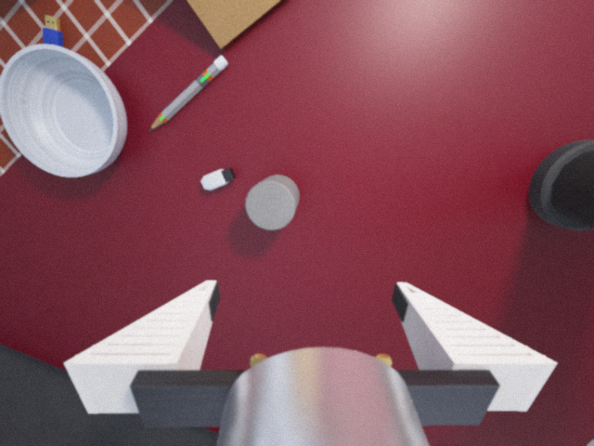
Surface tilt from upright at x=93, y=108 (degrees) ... 90 deg
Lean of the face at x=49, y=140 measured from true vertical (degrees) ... 44 deg
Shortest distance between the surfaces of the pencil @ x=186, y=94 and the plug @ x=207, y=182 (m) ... 0.070 m
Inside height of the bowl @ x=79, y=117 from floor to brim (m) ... 0.036 m
